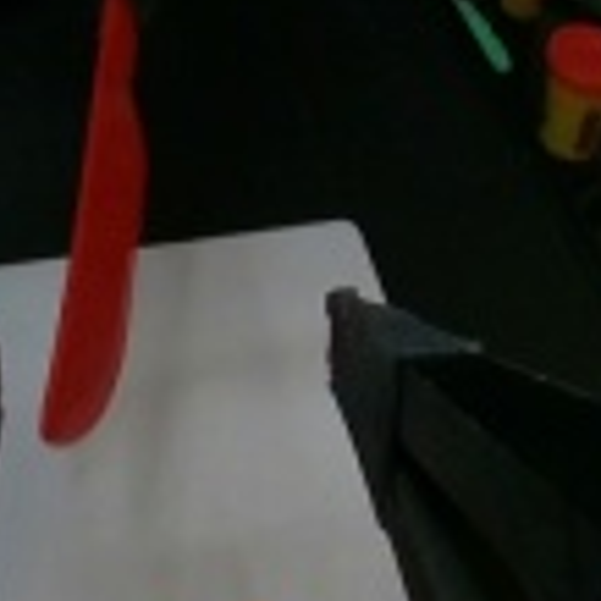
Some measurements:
closest between the spot at pixel (24, 256) and the spot at pixel (168, 576) ... the spot at pixel (168, 576)
z offset the spot at pixel (239, 19) from the spot at pixel (471, 317) ... 4.2 in
the spot at pixel (234, 366) camera distance ... 14.4 in
dist the spot at pixel (184, 416) to the spot at pixel (239, 19) ... 8.9 in
farther from lens, the spot at pixel (333, 239) or the spot at pixel (184, 416) ... the spot at pixel (333, 239)
